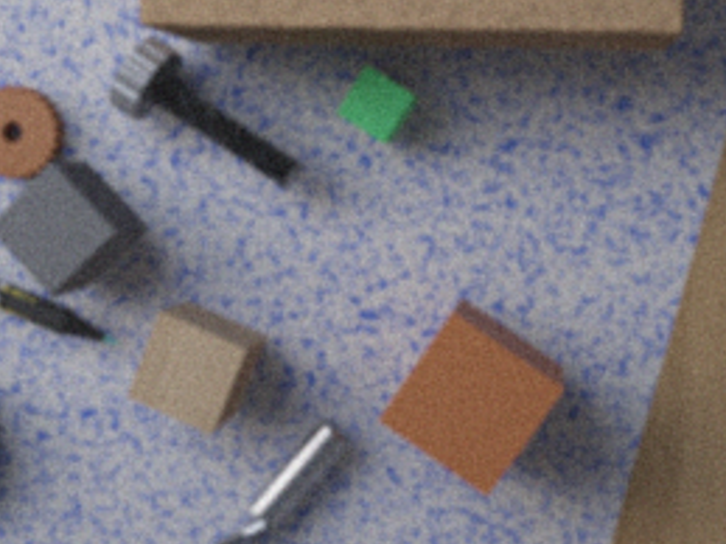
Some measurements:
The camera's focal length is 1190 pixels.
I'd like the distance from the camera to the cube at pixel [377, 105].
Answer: About 400 millimetres
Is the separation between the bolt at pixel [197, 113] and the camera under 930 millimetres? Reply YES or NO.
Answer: YES
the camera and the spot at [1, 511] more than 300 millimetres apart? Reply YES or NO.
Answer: YES
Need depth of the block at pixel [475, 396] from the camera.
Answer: About 380 millimetres
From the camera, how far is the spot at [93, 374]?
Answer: About 445 millimetres
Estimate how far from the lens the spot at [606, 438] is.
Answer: About 418 millimetres
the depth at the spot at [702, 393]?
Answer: About 411 millimetres
